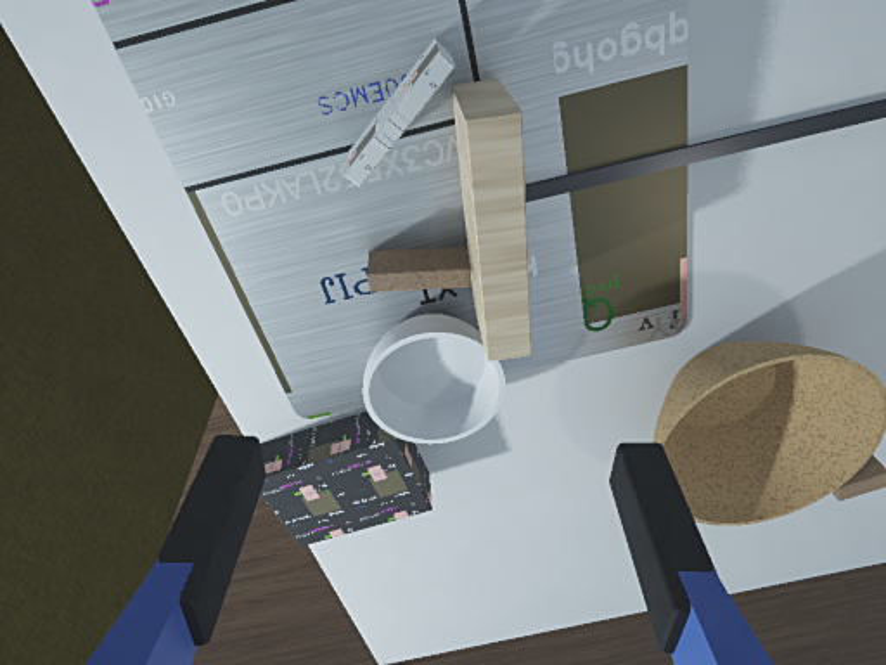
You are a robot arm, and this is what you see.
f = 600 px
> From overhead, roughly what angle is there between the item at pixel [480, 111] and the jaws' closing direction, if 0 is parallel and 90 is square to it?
Approx. 82°
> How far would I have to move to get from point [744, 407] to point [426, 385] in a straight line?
Approx. 25.0 centimetres
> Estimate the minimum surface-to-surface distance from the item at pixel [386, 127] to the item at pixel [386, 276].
Approx. 5.6 centimetres
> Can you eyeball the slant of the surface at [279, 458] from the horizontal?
Approx. 90°
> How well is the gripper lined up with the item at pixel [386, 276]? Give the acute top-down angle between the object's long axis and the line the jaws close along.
Approx. 2°
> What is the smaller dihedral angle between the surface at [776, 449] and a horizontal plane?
Approx. 59°
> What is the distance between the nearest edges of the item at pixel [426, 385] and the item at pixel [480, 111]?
Approx. 0.9 centimetres
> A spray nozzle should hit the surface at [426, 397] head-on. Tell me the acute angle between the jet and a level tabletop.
Approx. 88°
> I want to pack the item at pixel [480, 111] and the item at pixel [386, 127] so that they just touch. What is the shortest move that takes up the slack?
Approx. 1.2 centimetres
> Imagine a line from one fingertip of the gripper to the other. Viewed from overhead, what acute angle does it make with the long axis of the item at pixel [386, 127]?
Approx. 50°
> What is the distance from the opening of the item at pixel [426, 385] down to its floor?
Approx. 2.9 centimetres
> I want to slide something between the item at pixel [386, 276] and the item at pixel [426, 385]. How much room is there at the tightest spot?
Approx. 2.7 centimetres
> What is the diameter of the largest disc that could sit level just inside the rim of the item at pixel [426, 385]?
Approx. 8.6 centimetres
